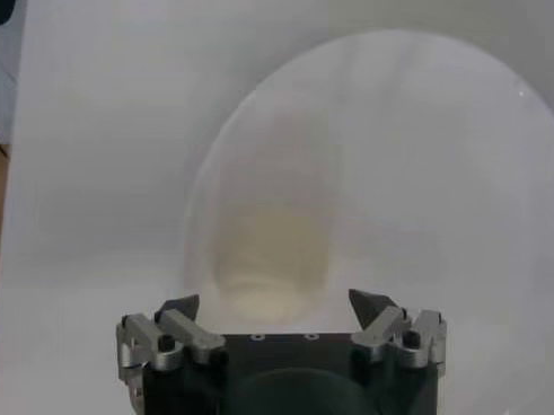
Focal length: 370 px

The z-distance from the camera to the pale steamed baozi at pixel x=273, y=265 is 26 centimeters.
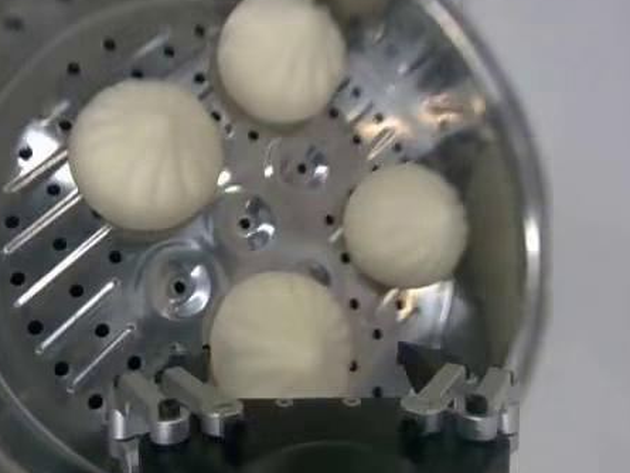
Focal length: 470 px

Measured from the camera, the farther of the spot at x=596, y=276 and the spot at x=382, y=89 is the spot at x=596, y=276.
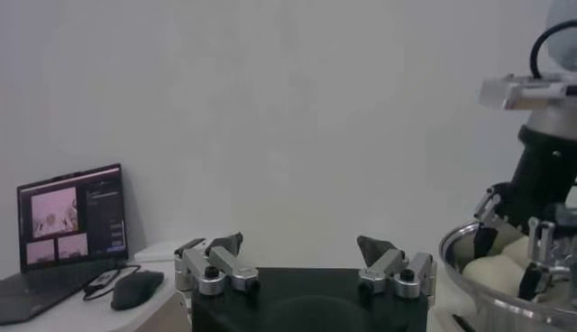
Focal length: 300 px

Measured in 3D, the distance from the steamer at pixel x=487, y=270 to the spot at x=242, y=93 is 59 centimeters.
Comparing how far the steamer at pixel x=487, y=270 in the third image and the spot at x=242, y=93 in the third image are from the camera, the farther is the spot at x=242, y=93 in the third image.
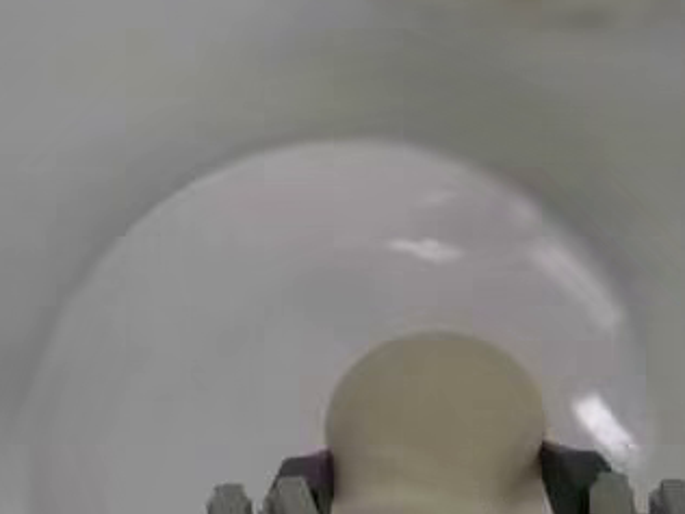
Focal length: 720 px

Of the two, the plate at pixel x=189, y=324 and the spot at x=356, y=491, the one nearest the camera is the spot at x=356, y=491.
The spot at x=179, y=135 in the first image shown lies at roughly 25 centimeters from the camera.
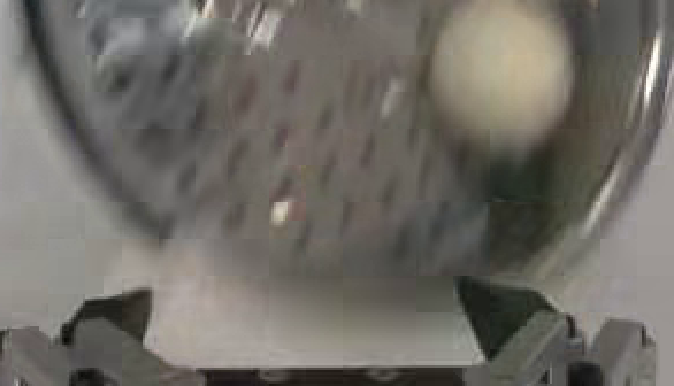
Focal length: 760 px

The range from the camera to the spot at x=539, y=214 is 36 centimeters.
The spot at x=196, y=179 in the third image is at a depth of 77 centimeters.
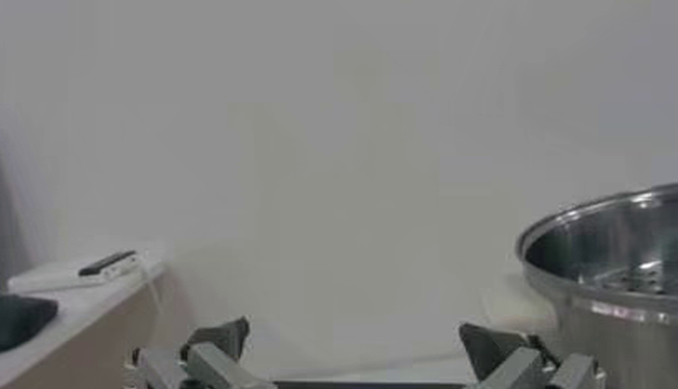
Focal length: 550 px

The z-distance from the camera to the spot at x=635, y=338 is 30 centimeters.
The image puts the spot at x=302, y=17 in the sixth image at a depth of 71 centimeters.
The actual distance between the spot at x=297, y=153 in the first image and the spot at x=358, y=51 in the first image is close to 8 centimeters.
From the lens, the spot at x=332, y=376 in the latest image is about 76 centimeters away.
